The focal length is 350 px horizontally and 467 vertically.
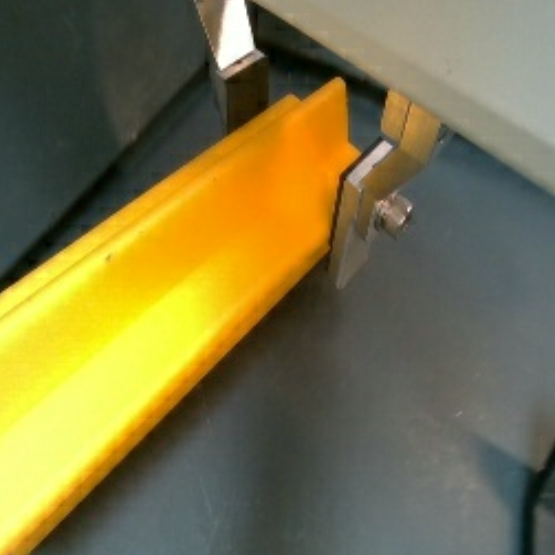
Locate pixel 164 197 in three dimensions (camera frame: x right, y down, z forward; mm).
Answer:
(-37, -20, 112)

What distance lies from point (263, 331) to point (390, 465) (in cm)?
6.1

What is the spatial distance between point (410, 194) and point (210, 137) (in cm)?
11.4

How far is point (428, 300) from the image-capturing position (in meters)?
0.16

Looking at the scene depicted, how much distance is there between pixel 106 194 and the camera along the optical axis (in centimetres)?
17.2

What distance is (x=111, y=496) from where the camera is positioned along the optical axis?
0.367ft

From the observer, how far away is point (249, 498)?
115 mm

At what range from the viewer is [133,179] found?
17.9cm

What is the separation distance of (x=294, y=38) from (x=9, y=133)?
171 millimetres

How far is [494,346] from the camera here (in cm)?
14.8

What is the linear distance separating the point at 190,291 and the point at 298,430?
0.06 metres

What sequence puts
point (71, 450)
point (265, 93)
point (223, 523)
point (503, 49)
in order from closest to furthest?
point (503, 49), point (71, 450), point (223, 523), point (265, 93)

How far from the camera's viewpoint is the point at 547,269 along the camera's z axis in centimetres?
17.0

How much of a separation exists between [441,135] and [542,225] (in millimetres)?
137

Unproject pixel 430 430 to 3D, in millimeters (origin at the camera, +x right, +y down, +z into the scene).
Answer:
(57, 43, 130)

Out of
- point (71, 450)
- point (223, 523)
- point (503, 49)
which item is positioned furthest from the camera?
point (223, 523)

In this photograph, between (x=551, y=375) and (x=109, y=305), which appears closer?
(x=109, y=305)

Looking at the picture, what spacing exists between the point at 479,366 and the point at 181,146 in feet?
0.55

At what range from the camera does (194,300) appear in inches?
4.21

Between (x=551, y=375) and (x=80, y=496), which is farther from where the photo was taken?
(x=551, y=375)

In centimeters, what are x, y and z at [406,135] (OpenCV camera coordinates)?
(3.4, -2.8, 9.3)

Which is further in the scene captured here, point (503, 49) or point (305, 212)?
point (305, 212)

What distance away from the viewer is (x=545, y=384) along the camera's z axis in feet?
0.46
